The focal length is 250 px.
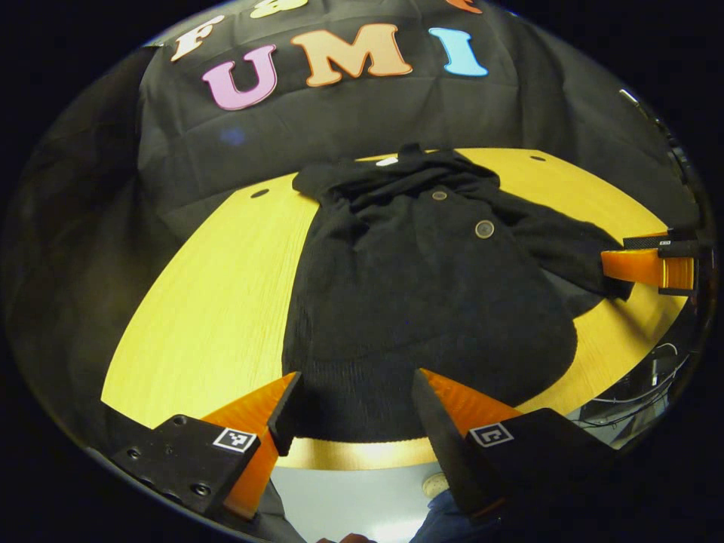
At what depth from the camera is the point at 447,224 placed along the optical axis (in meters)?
0.242

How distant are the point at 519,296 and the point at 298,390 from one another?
0.175 meters

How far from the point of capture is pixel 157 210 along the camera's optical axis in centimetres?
69.1

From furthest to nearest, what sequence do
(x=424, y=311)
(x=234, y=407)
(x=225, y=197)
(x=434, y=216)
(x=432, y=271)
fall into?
1. (x=225, y=197)
2. (x=434, y=216)
3. (x=432, y=271)
4. (x=424, y=311)
5. (x=234, y=407)

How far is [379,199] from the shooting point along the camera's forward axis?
31.4cm

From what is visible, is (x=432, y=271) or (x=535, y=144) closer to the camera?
(x=432, y=271)

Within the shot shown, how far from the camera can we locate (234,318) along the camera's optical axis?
21.1cm

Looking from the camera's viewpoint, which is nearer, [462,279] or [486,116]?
[462,279]

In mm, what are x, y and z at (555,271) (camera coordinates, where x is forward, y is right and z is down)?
(164, 175, -1)

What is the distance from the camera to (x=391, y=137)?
2.169ft

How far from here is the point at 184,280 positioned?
29.0cm

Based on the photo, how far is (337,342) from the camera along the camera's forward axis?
16.5 centimetres

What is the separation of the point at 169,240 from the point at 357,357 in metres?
0.977

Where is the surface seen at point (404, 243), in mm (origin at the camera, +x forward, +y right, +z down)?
(237, 43, -33)

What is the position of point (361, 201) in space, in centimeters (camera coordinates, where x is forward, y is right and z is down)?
(30.9, 0.0, -10.7)

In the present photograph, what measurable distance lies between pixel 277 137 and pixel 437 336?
80.0 centimetres

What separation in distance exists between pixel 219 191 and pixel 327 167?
59.7 cm

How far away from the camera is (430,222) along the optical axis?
0.831 feet

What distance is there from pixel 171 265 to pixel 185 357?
26.0cm

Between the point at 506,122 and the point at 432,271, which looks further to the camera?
the point at 506,122

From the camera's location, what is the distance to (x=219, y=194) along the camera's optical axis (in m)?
0.727

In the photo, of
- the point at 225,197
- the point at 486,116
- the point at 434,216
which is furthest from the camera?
the point at 225,197

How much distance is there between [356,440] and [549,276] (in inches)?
8.33
